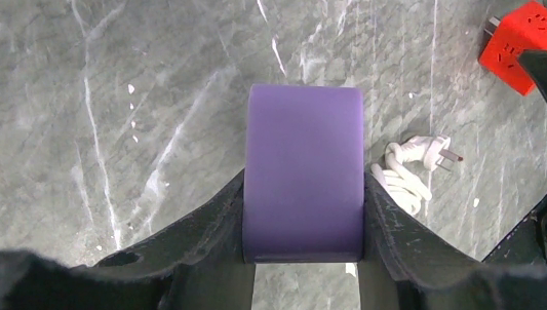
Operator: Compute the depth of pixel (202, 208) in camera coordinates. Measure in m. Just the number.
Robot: 0.11
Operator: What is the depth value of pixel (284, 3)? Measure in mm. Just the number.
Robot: 311
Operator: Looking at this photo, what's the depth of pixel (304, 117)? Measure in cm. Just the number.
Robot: 12
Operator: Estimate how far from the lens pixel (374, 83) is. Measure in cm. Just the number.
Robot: 36
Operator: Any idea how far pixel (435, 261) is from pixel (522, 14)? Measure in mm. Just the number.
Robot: 405
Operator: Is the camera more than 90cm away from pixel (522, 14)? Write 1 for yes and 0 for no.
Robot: 0
